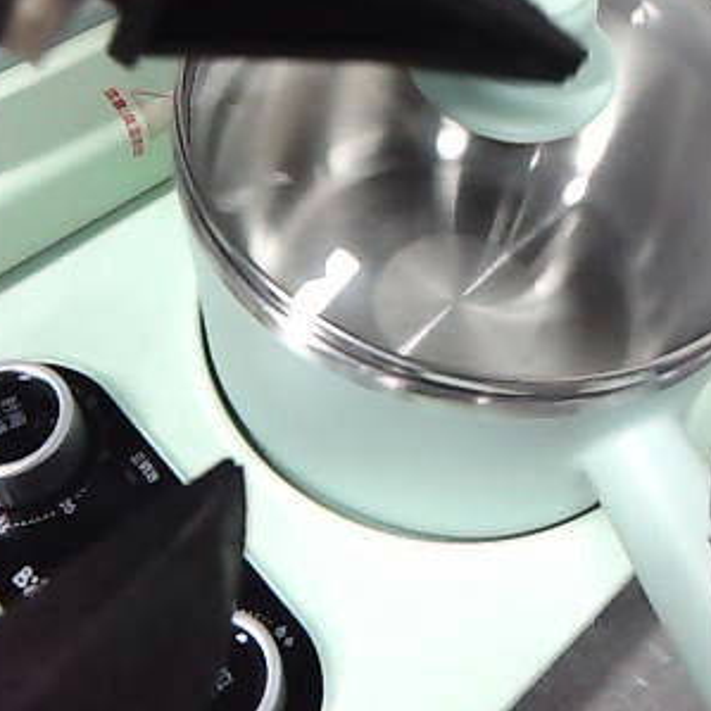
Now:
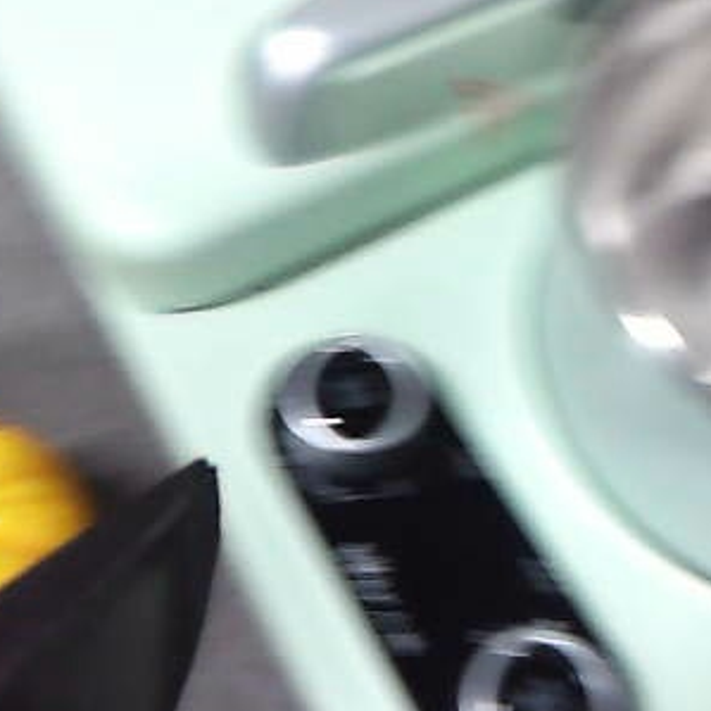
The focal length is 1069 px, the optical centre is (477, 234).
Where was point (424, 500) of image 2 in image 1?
[105, 510]
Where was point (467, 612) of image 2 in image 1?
hidden
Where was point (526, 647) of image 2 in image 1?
hidden
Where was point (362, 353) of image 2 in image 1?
[17, 375]
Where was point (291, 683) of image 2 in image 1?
out of view
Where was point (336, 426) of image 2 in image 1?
out of view
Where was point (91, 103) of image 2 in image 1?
out of view
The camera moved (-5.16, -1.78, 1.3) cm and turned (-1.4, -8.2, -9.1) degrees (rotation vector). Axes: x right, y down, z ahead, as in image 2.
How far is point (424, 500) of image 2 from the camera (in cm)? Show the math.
Same point in image 1: (105, 510)
Lens distortion: small
Corrected for the turn = (105, 510) rotated by (1.4, 8.2, 9.1) degrees = (236, 424)
Parallax in x = 236 − 424 = -188 px
Pixels from centre = 236 − 477 = -241 px
Depth = (focal length × move right − pixels from centre × move ahead) ÷ parallax = (1069 × (-5.16) − (-241) × 1.3) ÷ (-188) = (-5516.04 − (-313.3)) ÷ (-188) = -5202.74 ÷ (-188) = 27.7 cm
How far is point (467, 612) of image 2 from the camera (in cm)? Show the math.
Same point in image 1: hidden, so can't triangulate
Estimated depth ≈ 26.6 cm
